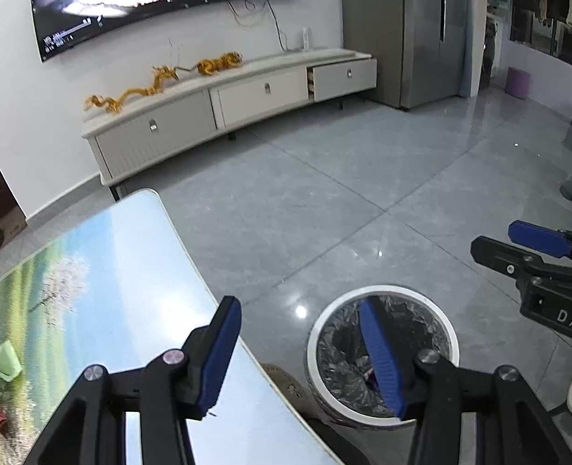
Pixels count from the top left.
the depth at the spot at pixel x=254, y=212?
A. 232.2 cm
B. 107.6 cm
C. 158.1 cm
B.
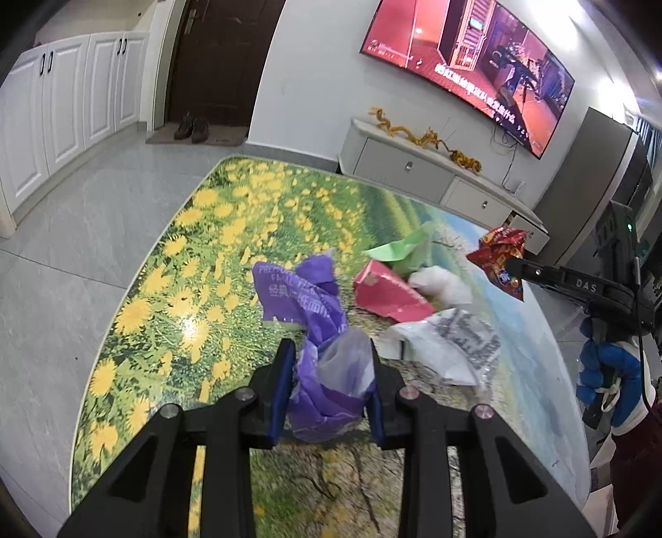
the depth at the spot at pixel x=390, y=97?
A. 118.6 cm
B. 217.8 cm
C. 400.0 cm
A.
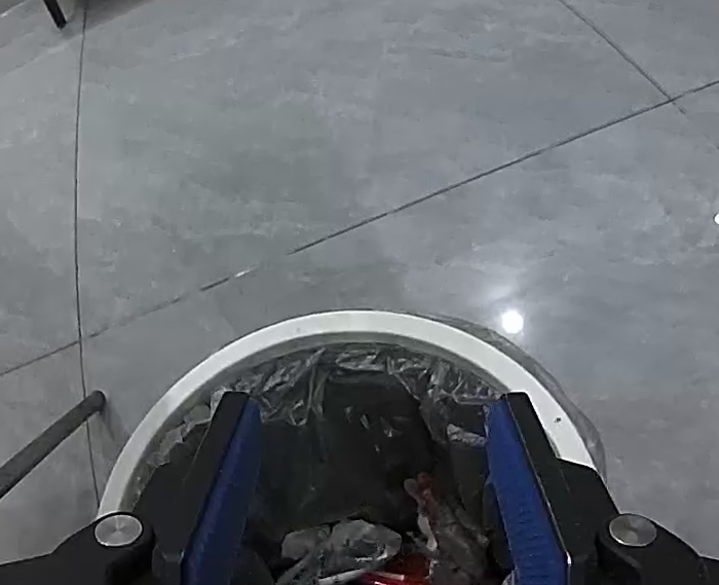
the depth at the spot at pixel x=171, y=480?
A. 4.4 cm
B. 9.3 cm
B.
